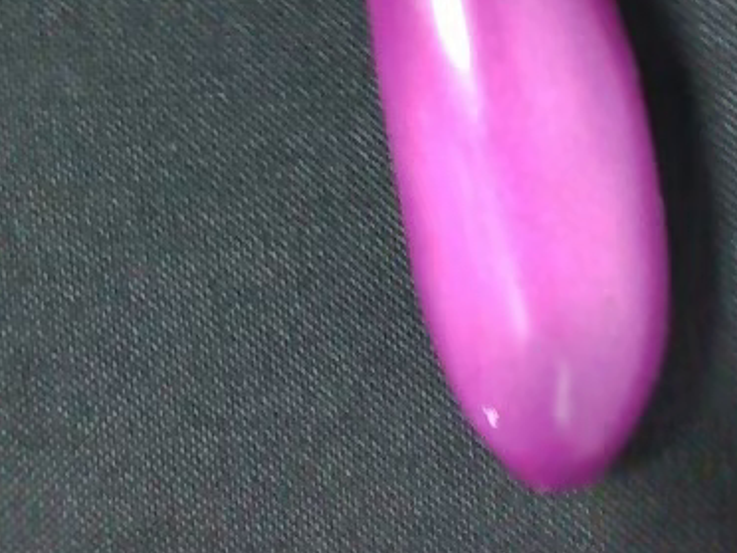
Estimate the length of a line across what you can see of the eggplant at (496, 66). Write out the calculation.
Real span ≈ 4.7 cm
Opposite edges: (378, 88), (626, 43)
Apparent span = √((626 - 378)² + (88 - 43)²) = 252 px
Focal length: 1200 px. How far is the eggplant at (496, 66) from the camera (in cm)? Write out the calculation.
Distance = focal length · real span / apparent span = 1200 · 4.7 / 252 = 22.4 cm
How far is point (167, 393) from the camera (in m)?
0.275
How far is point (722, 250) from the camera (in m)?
0.263
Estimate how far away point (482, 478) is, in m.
0.271
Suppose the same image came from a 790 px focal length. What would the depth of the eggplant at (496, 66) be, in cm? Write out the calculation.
Distance = focal length · real span / apparent span = 790 · 4.7 / 252 = 14.7 cm
